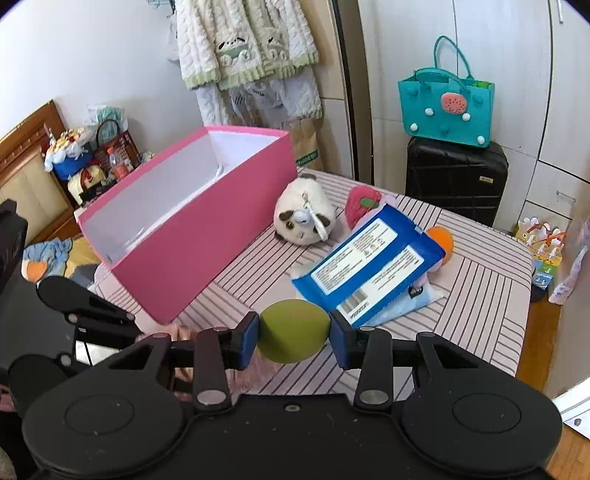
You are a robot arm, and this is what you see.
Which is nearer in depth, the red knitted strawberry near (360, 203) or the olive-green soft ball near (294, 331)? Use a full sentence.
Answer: Of the red knitted strawberry near (360, 203) and the olive-green soft ball near (294, 331), nearest the camera position is the olive-green soft ball.
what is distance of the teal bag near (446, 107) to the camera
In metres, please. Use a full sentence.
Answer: The teal bag near (446, 107) is at a depth of 0.600 m.
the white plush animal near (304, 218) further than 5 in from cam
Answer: Yes.
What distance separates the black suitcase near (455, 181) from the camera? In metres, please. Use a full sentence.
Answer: From the viewpoint of this photo, the black suitcase near (455, 181) is 0.713 m away.
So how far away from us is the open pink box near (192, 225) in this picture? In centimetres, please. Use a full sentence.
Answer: The open pink box near (192, 225) has a depth from the camera of 27.2 cm.
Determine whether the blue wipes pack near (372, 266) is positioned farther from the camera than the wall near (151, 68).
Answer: No.
